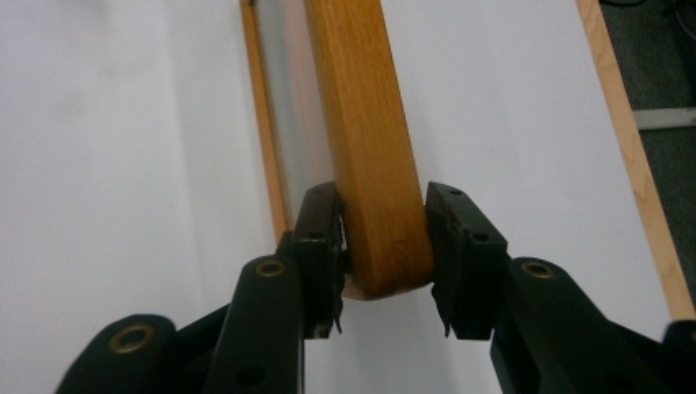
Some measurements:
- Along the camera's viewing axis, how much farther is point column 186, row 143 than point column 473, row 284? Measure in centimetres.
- Roughly 12 cm.
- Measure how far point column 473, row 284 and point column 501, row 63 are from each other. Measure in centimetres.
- Roughly 25 cm.
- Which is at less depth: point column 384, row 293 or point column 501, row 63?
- Point column 384, row 293.
